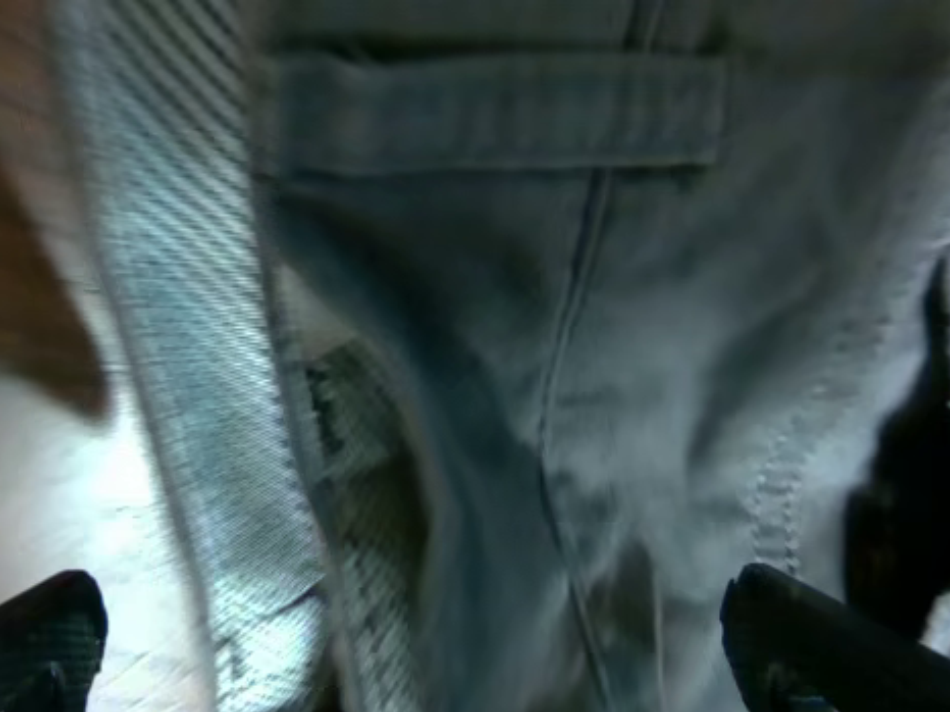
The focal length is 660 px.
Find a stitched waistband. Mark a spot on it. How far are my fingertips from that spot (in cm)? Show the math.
Where the fingertips would meet: pixel (408, 602), depth ≈ 9.5 cm
Stitched waistband: pixel (502, 111), depth ≈ 10.4 cm
Ahead = object depth - fingertip depth = 10.4 - 9.5 = 0.9 cm
Right of the fingertips ≈ 1.5 cm
Down from the fingertips ≈ -7.4 cm
Total distance = √(ahead² + right² + down²) = √(0.9² + 1.5² + (-7.4)²) = 7.6 cm
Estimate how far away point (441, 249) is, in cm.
11.6
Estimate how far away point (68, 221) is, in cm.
9.3
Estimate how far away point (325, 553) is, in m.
0.140
